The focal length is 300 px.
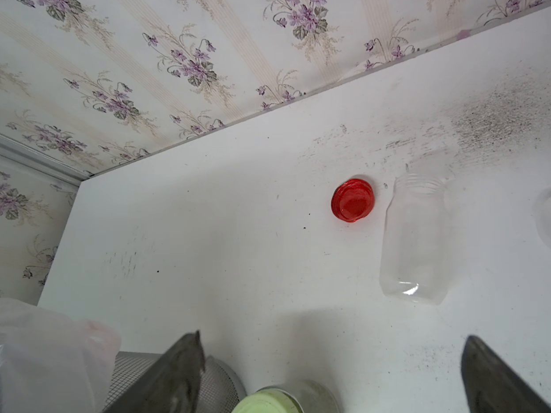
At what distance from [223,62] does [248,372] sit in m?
0.491

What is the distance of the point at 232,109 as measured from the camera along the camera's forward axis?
66.7cm

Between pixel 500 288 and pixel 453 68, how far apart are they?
12.42 inches

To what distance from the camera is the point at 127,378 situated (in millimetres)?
320

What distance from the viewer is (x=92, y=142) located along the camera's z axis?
80.8cm

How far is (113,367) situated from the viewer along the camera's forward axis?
299 mm

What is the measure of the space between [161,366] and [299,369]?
1.149ft

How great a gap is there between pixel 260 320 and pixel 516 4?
618 millimetres

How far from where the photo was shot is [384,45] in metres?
0.496

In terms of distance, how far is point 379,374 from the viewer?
1.120 ft

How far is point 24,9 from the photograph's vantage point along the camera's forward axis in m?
0.530

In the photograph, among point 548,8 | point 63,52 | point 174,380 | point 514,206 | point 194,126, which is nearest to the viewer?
point 174,380

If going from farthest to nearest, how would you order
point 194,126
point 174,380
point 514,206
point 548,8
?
1. point 194,126
2. point 548,8
3. point 514,206
4. point 174,380

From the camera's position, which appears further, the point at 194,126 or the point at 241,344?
the point at 194,126

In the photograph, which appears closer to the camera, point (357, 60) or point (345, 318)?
point (345, 318)

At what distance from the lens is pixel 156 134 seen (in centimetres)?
76.3

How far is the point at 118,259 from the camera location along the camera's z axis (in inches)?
27.12

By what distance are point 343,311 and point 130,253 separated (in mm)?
473

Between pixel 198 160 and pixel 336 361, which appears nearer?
pixel 336 361

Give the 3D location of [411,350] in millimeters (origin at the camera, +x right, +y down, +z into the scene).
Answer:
(156, 153, 330)

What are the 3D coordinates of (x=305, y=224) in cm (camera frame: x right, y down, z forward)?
(5.0, 2.5, 46.6)

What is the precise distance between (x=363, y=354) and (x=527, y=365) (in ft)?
0.555

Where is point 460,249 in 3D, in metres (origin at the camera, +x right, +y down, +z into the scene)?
(0.224, 0.049, 0.332)
